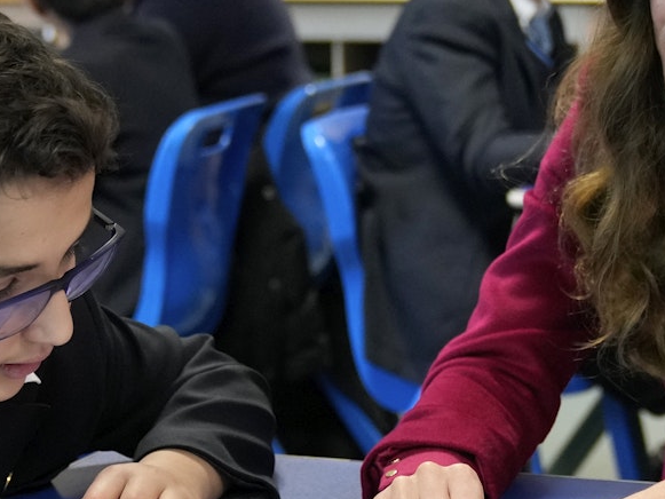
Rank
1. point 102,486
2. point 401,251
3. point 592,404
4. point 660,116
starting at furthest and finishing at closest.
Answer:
point 592,404 → point 401,251 → point 660,116 → point 102,486

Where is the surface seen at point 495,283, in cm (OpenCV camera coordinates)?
(15, 3, 153)

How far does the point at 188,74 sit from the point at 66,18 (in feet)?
0.96

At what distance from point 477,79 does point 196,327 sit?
2.50 feet

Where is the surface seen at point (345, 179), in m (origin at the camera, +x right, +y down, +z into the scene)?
(0.02, -0.12, 2.87)

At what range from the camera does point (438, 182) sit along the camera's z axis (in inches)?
115

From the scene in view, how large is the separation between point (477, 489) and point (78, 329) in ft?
1.21

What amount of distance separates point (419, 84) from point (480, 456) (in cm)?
165

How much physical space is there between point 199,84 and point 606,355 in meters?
2.51

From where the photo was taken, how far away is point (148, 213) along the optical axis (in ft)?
9.78

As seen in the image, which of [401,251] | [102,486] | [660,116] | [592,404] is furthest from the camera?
[592,404]

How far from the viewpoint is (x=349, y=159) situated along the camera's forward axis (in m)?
2.99

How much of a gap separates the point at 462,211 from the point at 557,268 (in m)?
1.39

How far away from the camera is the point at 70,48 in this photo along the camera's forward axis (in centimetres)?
325

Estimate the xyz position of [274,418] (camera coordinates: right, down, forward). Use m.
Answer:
(-0.05, 0.15, 1.45)

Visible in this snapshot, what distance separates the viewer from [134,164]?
3202 millimetres

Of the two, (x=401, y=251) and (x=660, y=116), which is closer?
(x=660, y=116)

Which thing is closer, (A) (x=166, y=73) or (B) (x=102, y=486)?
(B) (x=102, y=486)

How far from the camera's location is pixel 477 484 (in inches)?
48.8

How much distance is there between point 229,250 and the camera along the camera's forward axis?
10.7 feet

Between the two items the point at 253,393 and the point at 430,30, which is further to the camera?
the point at 430,30

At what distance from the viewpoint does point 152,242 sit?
9.88 ft

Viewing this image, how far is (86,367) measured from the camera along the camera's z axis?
4.49ft
